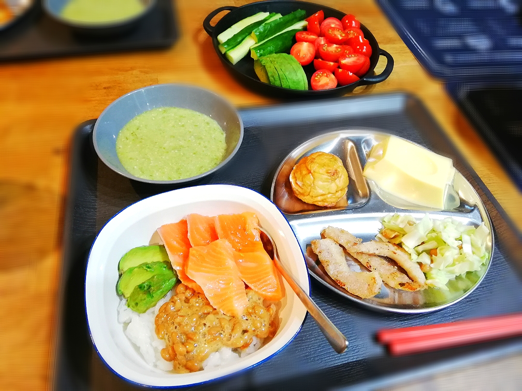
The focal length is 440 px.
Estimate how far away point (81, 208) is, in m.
0.408
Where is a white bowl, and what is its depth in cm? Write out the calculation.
Pixel: (139, 234)
Edges: (88, 320), (288, 225)
Size in pixels = √((288 - 88)² + (320 - 225)²) = 221 px
True size ≈ 17.5 cm
Depth = focal length · true size / size in pixels = 440 · 17.5 / 221 = 34.8 cm
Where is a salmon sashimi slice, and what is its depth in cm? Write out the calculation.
Pixel: (218, 276)
Edges: (201, 246), (240, 316)
Size in pixels = √((240 - 201)² + (316 - 246)²) = 80 px
True size ≈ 6.4 cm
Depth = focal length · true size / size in pixels = 440 · 6.4 / 80 = 35.2 cm
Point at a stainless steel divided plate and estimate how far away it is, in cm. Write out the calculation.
Pixel: (369, 219)
Edges: (282, 161), (475, 286)
Size in pixels = √((475 - 282)² + (286 - 161)²) = 230 px
True size ≈ 23.1 cm
Depth = focal length · true size / size in pixels = 440 · 23.1 / 230 = 44.2 cm
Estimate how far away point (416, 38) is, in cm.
41.2
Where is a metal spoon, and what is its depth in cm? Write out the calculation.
Pixel: (306, 299)
Edges: (259, 227), (344, 350)
Size in pixels = √((344 - 259)² + (350 - 227)²) = 150 px
True size ≈ 10.7 cm
Depth = focal length · true size / size in pixels = 440 · 10.7 / 150 = 31.4 cm
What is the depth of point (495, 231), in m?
0.442
